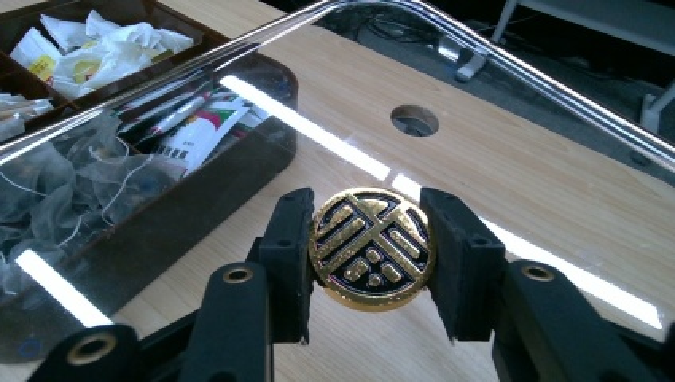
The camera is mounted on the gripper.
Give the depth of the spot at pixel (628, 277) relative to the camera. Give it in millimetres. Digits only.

259

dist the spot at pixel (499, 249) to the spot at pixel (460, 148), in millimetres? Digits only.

279

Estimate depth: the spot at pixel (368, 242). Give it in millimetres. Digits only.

88

